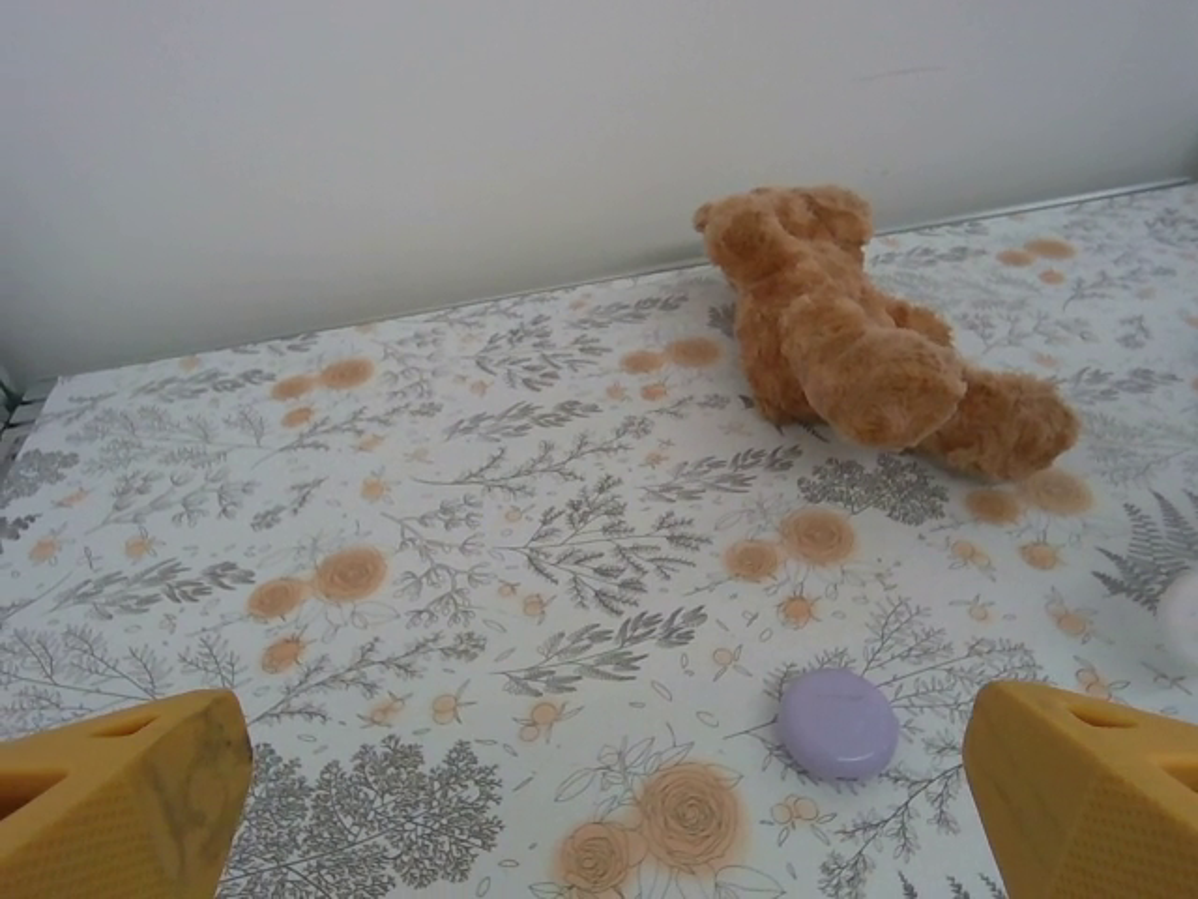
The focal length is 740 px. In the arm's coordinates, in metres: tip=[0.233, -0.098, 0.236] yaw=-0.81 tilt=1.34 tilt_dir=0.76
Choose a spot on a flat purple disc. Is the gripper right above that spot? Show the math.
Flat purple disc: at (837, 723)
Where the gripper would land: below the picture
Gap right in the picture ≈ 0.091 m
Gap up in the picture ≈ 0.120 m
Picture right, in the arm's axes = (cos(yaw), sin(yaw)) = (cos(-0.81), sin(-0.81)) = (0.689, -0.724)
Picture up, in the arm's axes = (-sin(yaw), cos(yaw)) = (0.724, 0.689)
Move = gap right · picture right + gap up · picture up = 0.091 · (0.689, -0.724) + 0.120 · (0.724, 0.689) = (0.150, 0.017) m
Target = tip + move = (0.233, -0.098) + (0.150, 0.017) = (0.383, -0.081) m
Length of the move = √(0.150² + 0.017²) = 0.151 m
Lined up (within 0.02 m)? 0.151 ≥ 0.02, so no
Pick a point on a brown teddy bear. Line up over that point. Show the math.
Brown teddy bear: at (843, 338)
Where the gripper would land: below the picture
Gap right in the picture ≈ 0.126 m
Gap up in the picture ≈ 0.293 m
Picture right, in the arm's axes = (cos(yaw), sin(yaw)) = (cos(-0.81), sin(-0.81)) = (0.689, -0.724)
Picture up, in the arm's axes = (-sin(yaw), cos(yaw)) = (0.724, 0.689)
Move = gap right · picture right + gap up · picture up = 0.126 · (0.689, -0.724) + 0.293 · (0.724, 0.689) = (0.299, 0.111) m
Target = tip + move = (0.233, -0.098) + (0.299, 0.111) = (0.532, 0.013) m
Length of the move = √(0.299² + 0.111²) = 0.319 m
Lined up before moving (within 0.02 m)? 0.319 ≥ 0.02, so no
